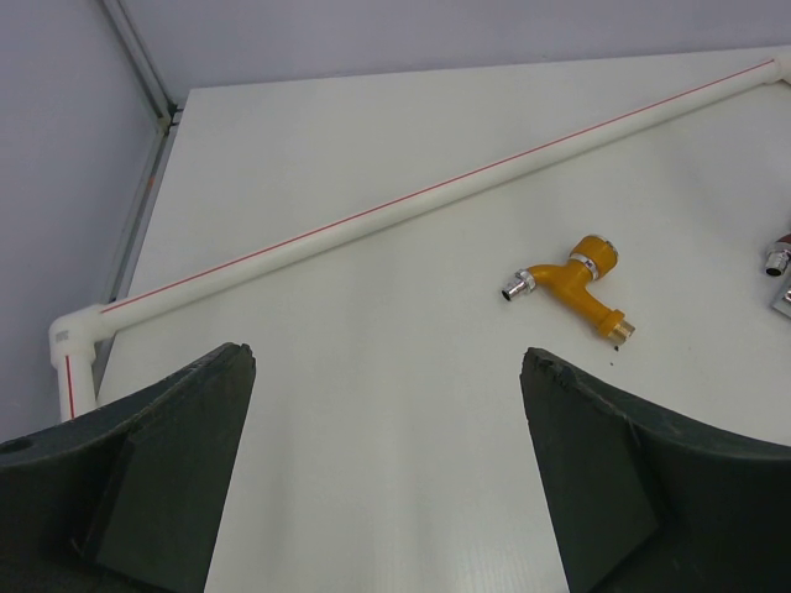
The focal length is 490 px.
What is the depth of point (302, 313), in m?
0.457
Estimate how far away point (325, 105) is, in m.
0.629
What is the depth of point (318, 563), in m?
0.342
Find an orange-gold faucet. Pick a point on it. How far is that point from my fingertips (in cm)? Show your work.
Where the fingertips would meet: pixel (385, 358), depth ~ 14.9 cm
Orange-gold faucet: pixel (595, 256), depth ~ 43.7 cm
Ahead = object depth - fingertip depth = 43.7 - 14.9 = 28.8 cm
Right of the fingertips ~ 18.3 cm
Down from the fingertips ~ -5.7 cm
Distance = sqrt(ahead**2 + right**2 + down**2) = sqrt(28.8**2 + 18.3**2 + (-5.7)**2) = 34.6 cm
